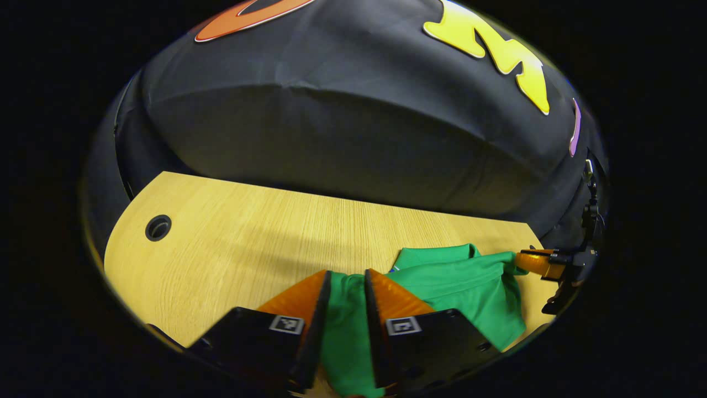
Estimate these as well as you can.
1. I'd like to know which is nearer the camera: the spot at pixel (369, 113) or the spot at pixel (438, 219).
the spot at pixel (369, 113)
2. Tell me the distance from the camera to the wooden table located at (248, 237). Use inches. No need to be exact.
7 in
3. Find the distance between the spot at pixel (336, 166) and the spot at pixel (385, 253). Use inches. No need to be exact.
6 in
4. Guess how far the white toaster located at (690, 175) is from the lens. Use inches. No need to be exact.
The camera can't see the white toaster from here.
